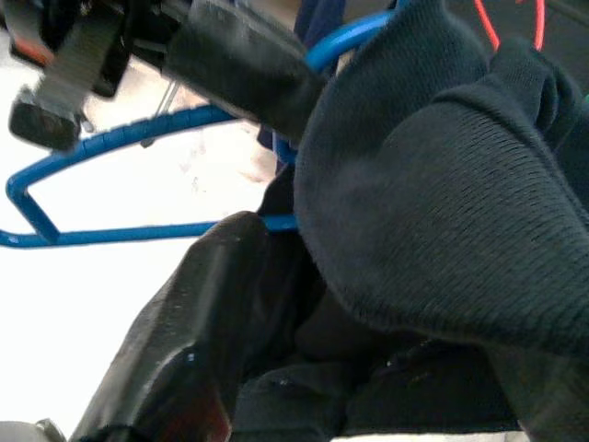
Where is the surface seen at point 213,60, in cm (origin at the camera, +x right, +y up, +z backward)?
(-2.2, 4.2, -10.0)

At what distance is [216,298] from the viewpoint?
0.06m

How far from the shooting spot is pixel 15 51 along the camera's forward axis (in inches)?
3.92

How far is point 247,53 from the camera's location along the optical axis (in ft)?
0.33

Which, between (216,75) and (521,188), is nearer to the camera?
(521,188)

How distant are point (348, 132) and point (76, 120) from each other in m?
0.08

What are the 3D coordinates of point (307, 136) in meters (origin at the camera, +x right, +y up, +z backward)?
(0.003, 0.020, -0.095)

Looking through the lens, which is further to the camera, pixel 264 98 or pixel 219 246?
pixel 264 98

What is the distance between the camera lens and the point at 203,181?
40.02 inches

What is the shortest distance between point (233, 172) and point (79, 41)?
3.172 feet

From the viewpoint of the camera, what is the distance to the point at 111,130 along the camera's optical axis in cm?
12.9

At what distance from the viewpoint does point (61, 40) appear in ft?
0.31

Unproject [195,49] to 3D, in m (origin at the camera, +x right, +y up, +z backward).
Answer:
(-0.026, 0.044, -0.098)

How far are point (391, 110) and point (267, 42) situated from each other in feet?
0.13

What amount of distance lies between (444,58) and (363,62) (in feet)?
0.06

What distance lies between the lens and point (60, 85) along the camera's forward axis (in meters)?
0.10

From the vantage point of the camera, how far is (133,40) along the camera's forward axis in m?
0.10

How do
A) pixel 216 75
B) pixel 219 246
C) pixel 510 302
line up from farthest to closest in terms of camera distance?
pixel 216 75 → pixel 219 246 → pixel 510 302

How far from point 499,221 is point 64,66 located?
0.357ft

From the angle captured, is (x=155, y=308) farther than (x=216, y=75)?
No

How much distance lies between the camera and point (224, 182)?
1.03 m

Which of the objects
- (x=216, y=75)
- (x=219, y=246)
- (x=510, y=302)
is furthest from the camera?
(x=216, y=75)
